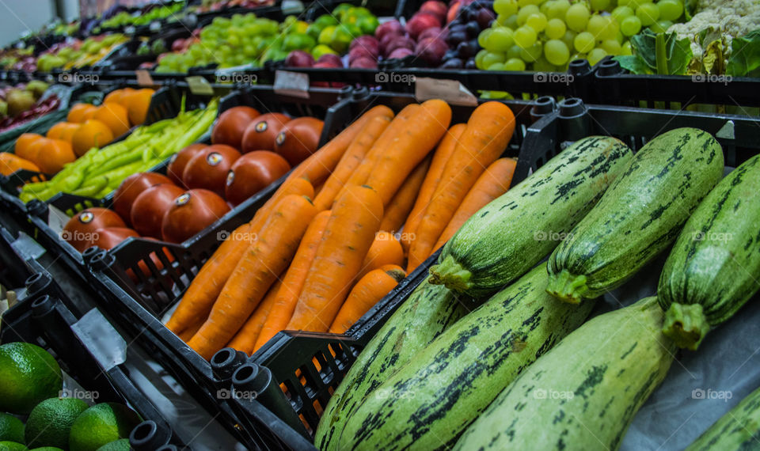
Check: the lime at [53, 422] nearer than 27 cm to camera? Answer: nope
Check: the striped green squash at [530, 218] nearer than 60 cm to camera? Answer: yep
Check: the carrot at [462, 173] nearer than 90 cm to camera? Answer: yep
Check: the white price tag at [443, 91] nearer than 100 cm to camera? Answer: yep
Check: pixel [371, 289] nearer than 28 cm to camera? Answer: nope
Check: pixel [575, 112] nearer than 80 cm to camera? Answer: yep
